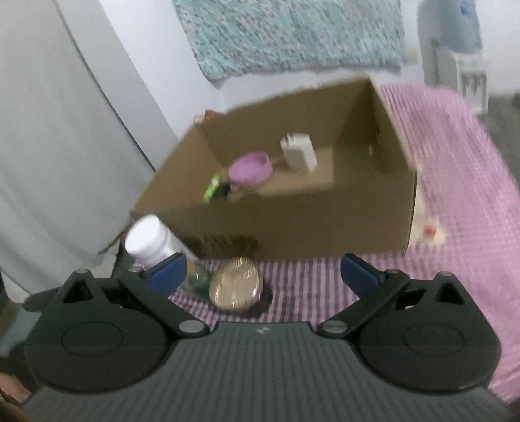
Can I get the width of the white charger plug at (299, 153)?
(1) 2.7 cm
(2) 1.7 cm
(3) 1.0 cm
(4) 4.3 cm
(4)
How much distance separates the camera from the white-lidded bottle at (148, 240)?
(1) 20.0 cm
(2) 34.2 cm
(3) 11.6 cm
(4) 58.6 cm
(1)
The white charger plug at (299, 153) vs the grey curtain at (58, 146), which is nearer the lens?
(1) the grey curtain
(2) the white charger plug
(2)
Please give distance of the pink bowl at (249, 169) from the grey curtain at (58, 146).
(1) 69.1 cm
(2) 108.1 cm
(2)
